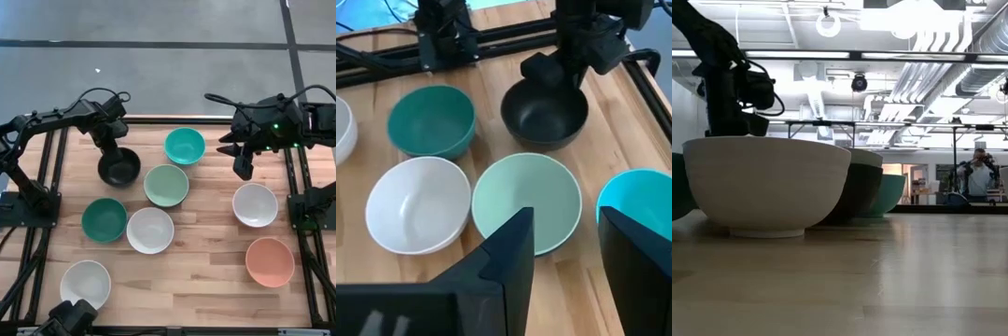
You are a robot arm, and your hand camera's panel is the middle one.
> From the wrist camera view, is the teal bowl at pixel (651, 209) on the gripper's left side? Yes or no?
No
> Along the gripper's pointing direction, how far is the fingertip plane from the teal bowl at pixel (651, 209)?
34 centimetres from the fingertips.
